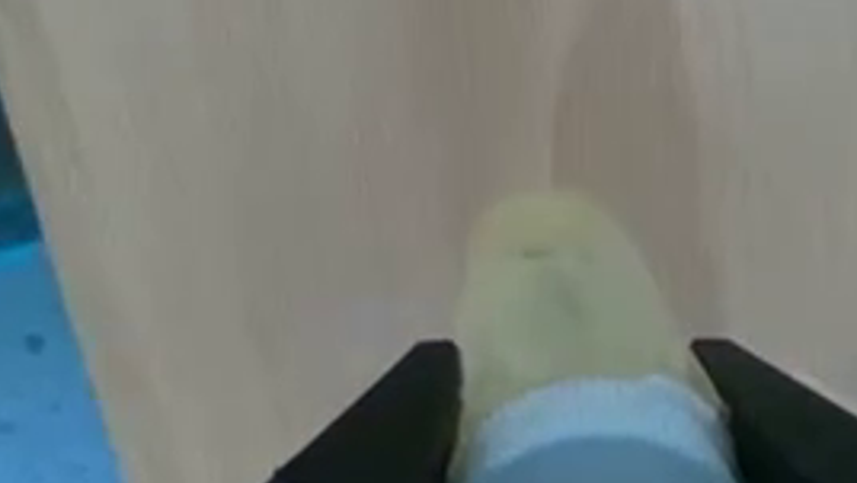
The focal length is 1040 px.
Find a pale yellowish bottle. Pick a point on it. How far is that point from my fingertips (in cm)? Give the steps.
Where the fingertips would meet: pixel (599, 381), depth ≈ 10.9 cm
Pale yellowish bottle: pixel (583, 452), depth ≈ 7.9 cm
Forward = object depth - fingertip depth = 7.9 - 10.9 = -3.0 cm
Right of the fingertips ≈ -0.4 cm
Down from the fingertips ≈ 0.0 cm
Distance = √(forward² + right² + down²) = √((-3.0)² + (-0.4)² + 0.0²) = 3.0 cm
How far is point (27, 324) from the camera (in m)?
1.055
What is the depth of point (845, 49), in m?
0.150
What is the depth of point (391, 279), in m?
0.164
